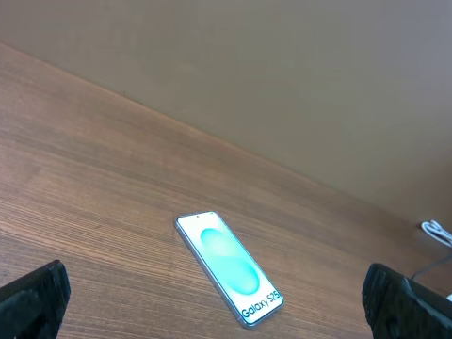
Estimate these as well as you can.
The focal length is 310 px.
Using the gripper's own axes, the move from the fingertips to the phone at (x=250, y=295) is 3.3 cm to the right, 19.2 cm down and 16.3 cm forward.
